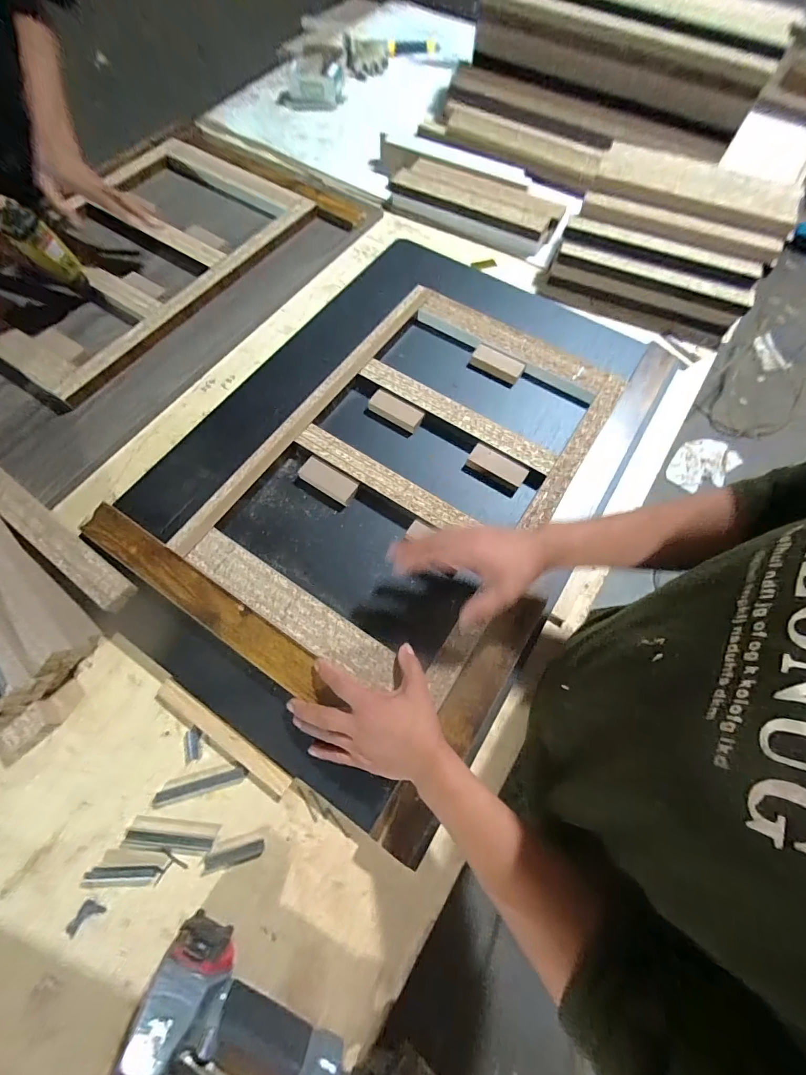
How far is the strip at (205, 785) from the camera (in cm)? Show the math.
Endpoints: (152, 799), (245, 771)
True span ≈ 10.2 cm
Span in the image = sqrt((245 - 152)^2 + (799 - 771)^2) = 97 px
Focal length ≈ 400 px
Distance = focal length * true span / span in the image = 400 * 10.2 / 97 = 42.1 cm
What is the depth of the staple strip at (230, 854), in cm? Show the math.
Endpoints: (202, 865), (265, 845)
True span ≈ 6.5 cm
Span in the image = sqrt((265 - 202)^2 + (865 - 845)^2) = 66 px
Distance = focal length * true span / span in the image = 400 * 6.5 / 66 = 39.4 cm
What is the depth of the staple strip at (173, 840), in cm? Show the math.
Endpoints: (124, 839), (212, 845)
True span ≈ 8.9 cm
Span in the image = sqrt((212 - 124)^2 + (845 - 839)^2) = 88 px
Distance = focal length * true span / span in the image = 400 * 8.9 / 88 = 40.5 cm
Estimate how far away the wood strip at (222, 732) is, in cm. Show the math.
Endpoints: (159, 687), (286, 792)
True span ≈ 17.8 cm
Span in the image = sqrt((286 - 159)^2 + (792 - 687)^2) = 165 px
Distance = focal length * true span / span in the image = 400 * 17.8 / 165 = 43.2 cm
